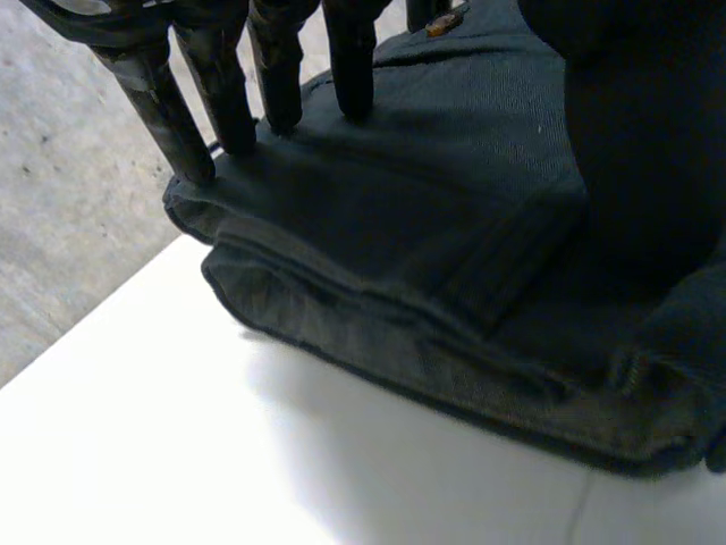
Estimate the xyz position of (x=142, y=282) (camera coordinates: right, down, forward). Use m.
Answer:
(-0.224, 0.006, 0.447)

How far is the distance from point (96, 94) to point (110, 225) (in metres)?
0.150

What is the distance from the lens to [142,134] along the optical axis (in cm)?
54.0

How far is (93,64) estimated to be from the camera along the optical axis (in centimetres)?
50.6

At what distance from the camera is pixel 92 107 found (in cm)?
50.4

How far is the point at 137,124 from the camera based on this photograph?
0.537m

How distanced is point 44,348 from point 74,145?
22.4 cm

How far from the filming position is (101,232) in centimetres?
51.0

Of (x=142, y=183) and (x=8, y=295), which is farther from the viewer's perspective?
(x=142, y=183)

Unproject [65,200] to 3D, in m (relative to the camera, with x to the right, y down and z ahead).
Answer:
(-0.329, -0.084, 0.486)

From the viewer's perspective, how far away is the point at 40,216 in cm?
47.2

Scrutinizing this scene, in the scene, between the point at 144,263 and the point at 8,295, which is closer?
the point at 8,295

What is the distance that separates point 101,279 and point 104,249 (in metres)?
0.036

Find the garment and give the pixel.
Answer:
(432, 240)

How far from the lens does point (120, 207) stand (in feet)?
1.719

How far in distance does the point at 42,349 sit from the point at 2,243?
4.57 inches

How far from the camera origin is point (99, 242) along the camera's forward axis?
0.509m
